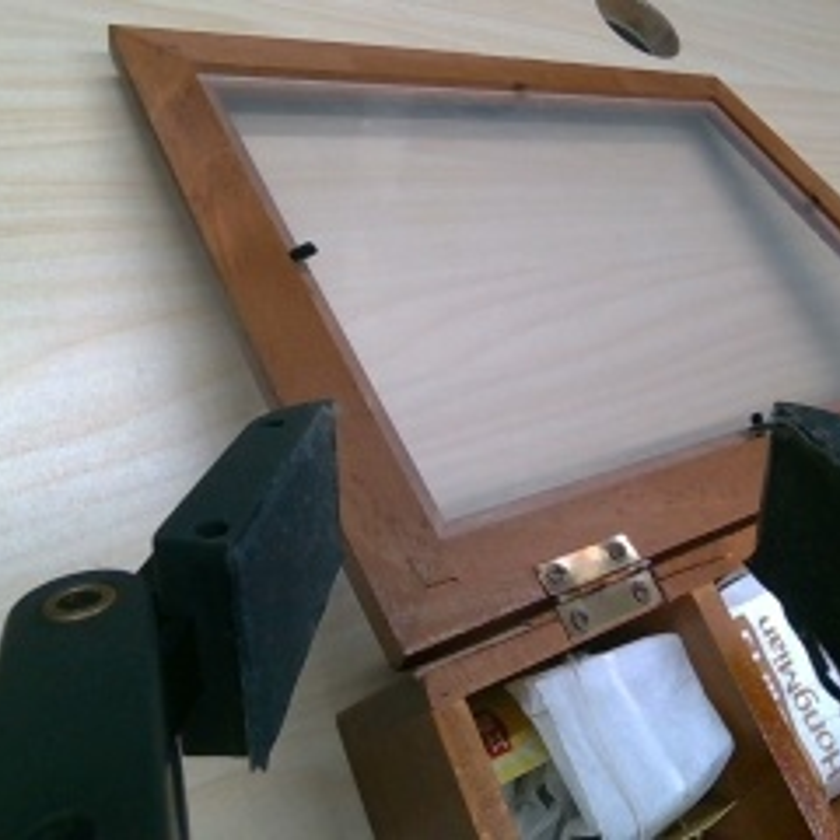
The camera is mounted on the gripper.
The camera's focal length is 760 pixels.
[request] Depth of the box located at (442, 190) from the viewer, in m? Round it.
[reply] around 0.25m
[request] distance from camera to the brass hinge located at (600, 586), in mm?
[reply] around 147mm
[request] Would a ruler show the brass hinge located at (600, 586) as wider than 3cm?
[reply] no
